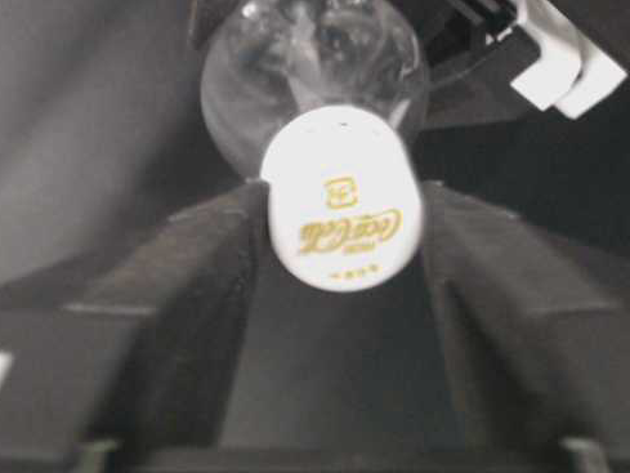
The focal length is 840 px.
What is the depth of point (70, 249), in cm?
36.3
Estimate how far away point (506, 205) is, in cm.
38.3
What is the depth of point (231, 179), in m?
0.359
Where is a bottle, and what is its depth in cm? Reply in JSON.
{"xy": [317, 76], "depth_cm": 21.1}
